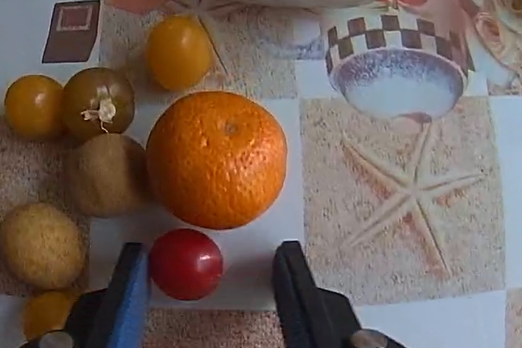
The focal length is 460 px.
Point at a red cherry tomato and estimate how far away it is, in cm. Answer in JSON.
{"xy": [186, 263], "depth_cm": 11.6}
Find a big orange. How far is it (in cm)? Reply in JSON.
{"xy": [217, 160], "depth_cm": 10.8}
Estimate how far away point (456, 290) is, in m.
0.119
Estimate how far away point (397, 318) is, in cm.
12.0
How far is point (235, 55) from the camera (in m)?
0.146
